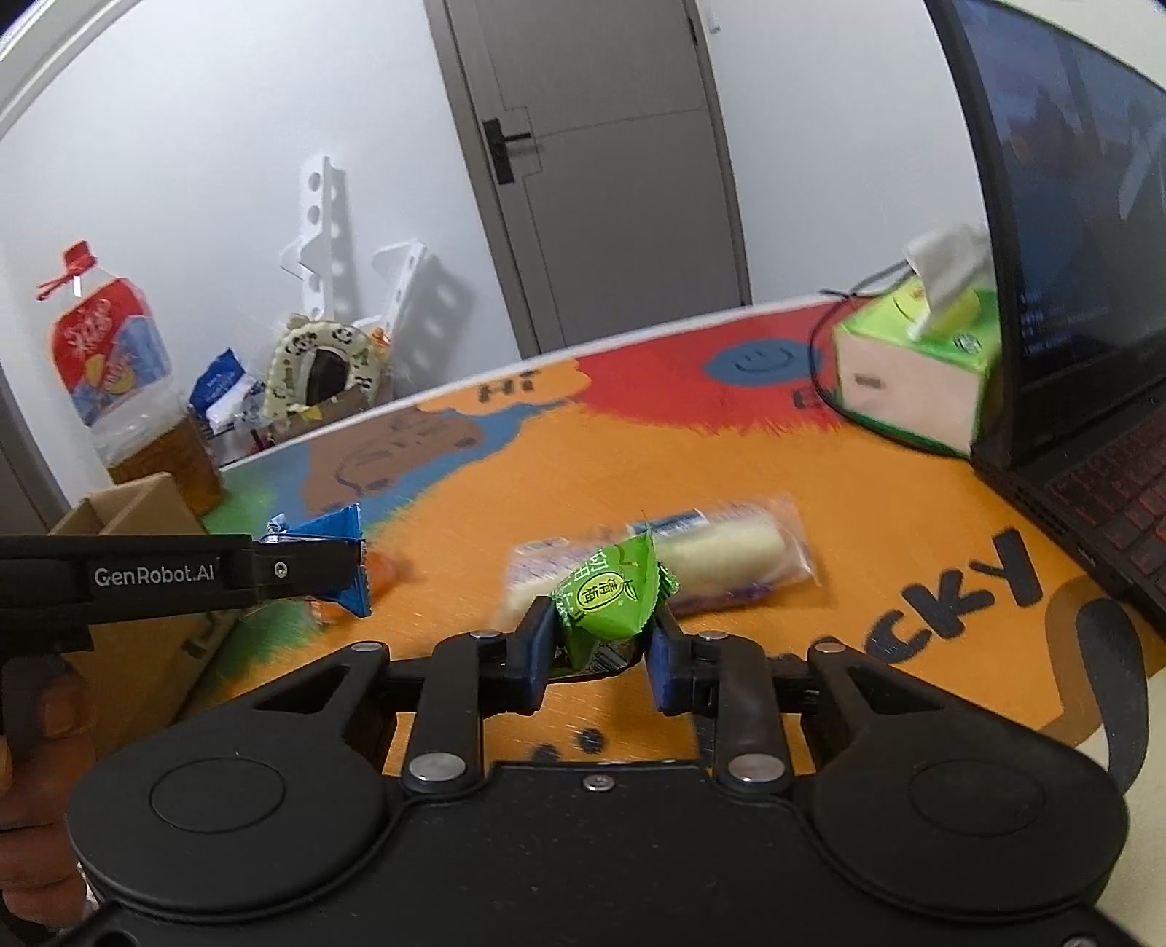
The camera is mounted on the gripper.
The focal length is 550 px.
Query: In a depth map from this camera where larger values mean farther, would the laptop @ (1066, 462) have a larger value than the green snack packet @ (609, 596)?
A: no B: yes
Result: B
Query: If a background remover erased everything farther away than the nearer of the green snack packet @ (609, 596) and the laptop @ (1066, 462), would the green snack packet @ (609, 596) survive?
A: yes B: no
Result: A
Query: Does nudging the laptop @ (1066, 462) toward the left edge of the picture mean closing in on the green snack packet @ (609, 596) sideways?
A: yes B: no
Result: A
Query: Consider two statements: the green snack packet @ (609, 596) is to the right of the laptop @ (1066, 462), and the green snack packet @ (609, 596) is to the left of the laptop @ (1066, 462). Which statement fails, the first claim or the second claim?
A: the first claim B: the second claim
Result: A
